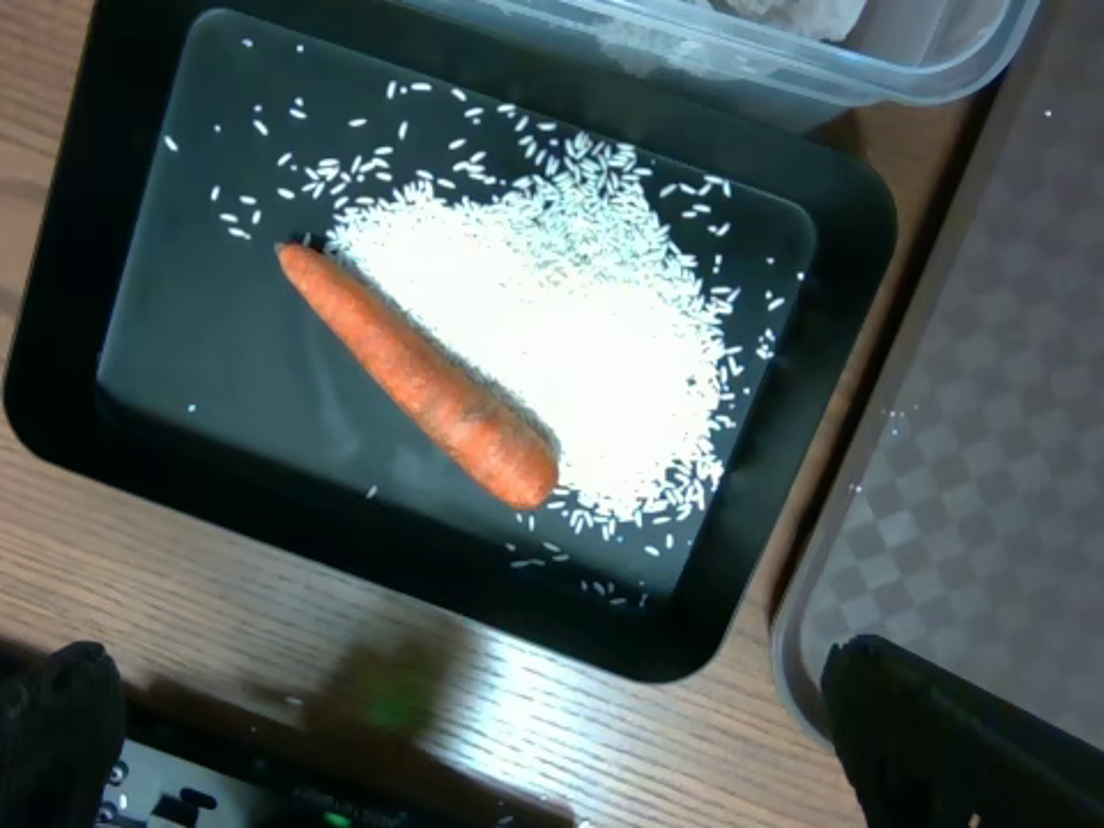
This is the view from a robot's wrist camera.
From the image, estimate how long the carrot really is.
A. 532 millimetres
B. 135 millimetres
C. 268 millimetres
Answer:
B
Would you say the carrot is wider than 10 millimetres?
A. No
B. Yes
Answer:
B
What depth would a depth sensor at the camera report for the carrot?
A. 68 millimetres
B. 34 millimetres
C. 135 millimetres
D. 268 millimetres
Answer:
D
